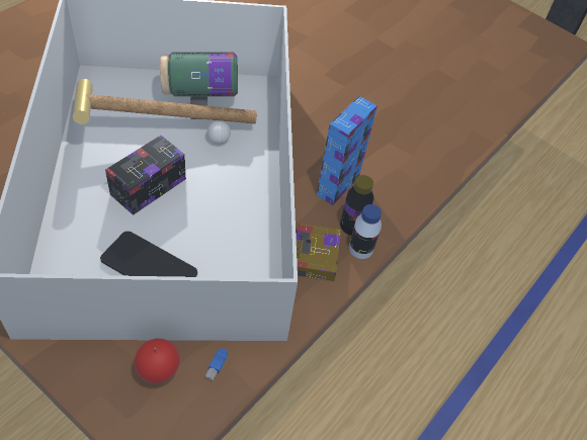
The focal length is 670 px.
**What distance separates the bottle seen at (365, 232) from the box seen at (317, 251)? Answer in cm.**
My estimate is 9 cm.

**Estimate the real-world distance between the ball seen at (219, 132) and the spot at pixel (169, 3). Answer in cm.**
It comes to 25 cm.

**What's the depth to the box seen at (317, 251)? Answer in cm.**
110 cm or so.

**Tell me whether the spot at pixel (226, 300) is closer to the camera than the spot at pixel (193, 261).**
yes

